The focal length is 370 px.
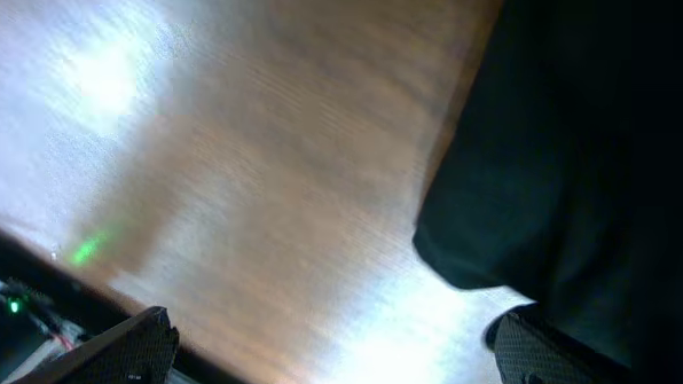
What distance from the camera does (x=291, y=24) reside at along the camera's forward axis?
13.8 centimetres

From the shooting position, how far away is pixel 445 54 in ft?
0.416

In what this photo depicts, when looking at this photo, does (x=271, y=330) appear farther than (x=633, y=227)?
Yes

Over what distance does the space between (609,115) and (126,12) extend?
0.623 feet

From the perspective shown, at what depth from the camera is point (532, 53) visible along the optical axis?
117 millimetres

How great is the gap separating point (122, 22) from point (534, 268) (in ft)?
0.676

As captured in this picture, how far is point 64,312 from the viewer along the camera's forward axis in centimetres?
33.9

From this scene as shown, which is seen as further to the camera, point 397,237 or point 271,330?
point 271,330

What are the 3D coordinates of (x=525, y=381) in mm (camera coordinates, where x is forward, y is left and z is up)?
(83, -41, -42)

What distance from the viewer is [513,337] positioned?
8.8 centimetres

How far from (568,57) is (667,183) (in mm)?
56

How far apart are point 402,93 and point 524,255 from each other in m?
0.081

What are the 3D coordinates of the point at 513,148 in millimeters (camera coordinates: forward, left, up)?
(133, -61, 15)

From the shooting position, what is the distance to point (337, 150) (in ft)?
0.536

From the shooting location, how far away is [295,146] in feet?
0.555

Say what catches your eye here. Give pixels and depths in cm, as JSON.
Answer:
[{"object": "black garment", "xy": [567, 158], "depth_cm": 13.0}]

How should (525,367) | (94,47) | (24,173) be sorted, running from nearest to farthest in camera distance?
(525,367), (94,47), (24,173)

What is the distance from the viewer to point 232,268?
24.4 centimetres
